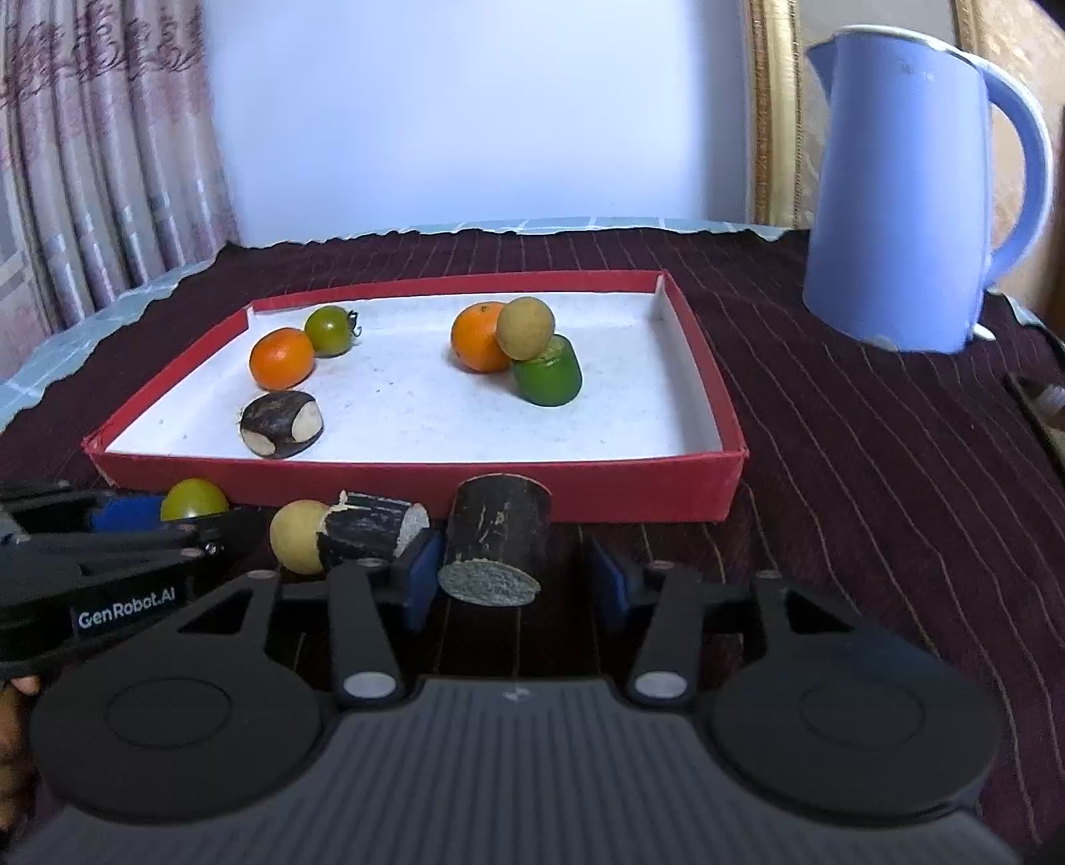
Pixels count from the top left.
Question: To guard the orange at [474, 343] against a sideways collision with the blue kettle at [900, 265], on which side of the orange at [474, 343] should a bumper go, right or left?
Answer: right

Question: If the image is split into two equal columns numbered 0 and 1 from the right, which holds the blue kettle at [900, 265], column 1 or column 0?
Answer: column 0

